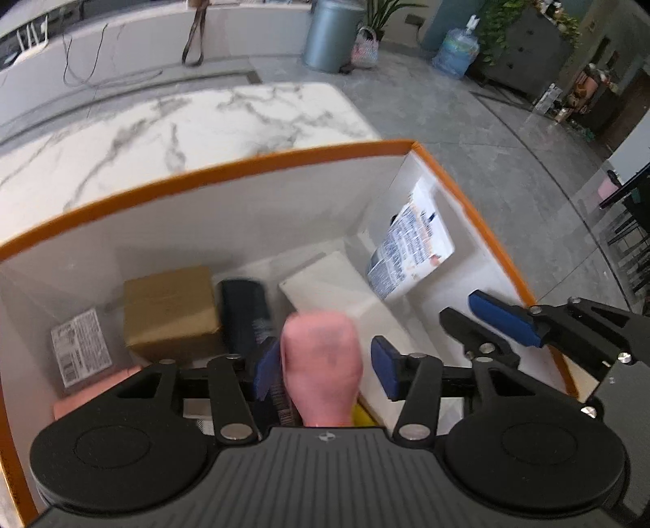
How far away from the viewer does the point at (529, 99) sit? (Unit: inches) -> approximately 92.1 in
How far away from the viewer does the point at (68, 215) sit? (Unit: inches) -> approximately 4.4 in
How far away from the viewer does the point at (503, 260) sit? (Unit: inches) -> approximately 6.7 in
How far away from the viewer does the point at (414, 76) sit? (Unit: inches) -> approximately 64.5 in
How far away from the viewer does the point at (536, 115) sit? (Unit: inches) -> approximately 86.0 in
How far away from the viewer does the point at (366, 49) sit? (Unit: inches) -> approximately 54.2 in
